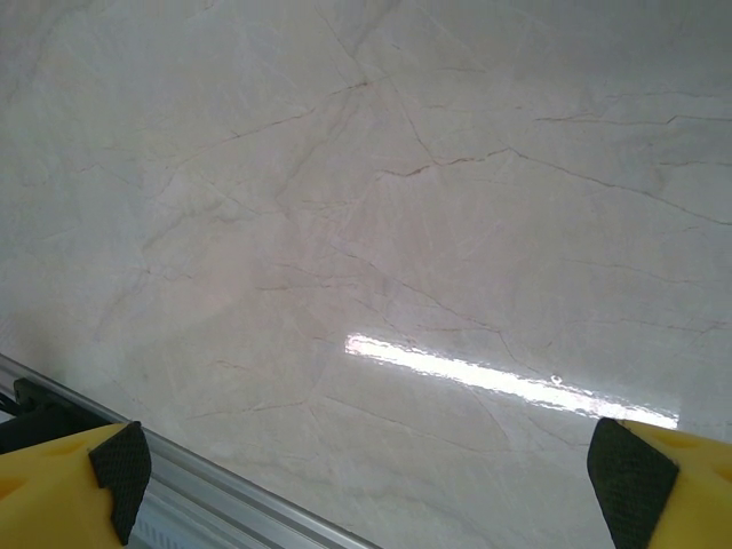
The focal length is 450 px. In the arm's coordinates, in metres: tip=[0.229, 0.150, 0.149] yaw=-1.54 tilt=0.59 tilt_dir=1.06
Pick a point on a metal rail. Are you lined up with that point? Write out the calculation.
Metal rail: at (229, 503)
Going straight down, the gripper lands at: (513, 304)
Gap right in the picture ≈ -0.218 m
Gap up in the picture ≈ -0.191 m
Picture right, in the arm's axes = (cos(yaw), sin(yaw)) = (cos(-1.54), sin(-1.54)) = (0.031, -1.000)
Picture up, in the arm's axes = (-sin(yaw), cos(yaw)) = (1.000, 0.031)
Move = gap right × picture right + gap up × picture up = -0.218 × (0.031, -1.000) + (-0.191) × (1.000, 0.031) = (-0.198, 0.212) m
Goal = tip + move = (0.229, 0.150) + (-0.198, 0.212) = (0.031, 0.362) m
Distance to move = √((-0.198)² + 0.212²) = 0.290 m
Lined up (within 0.02 m)? 0.290 ≥ 0.02, so no
